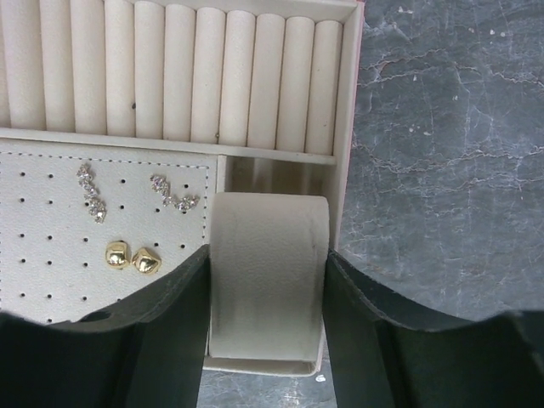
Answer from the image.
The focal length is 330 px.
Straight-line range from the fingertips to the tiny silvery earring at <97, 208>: 8.0 cm.
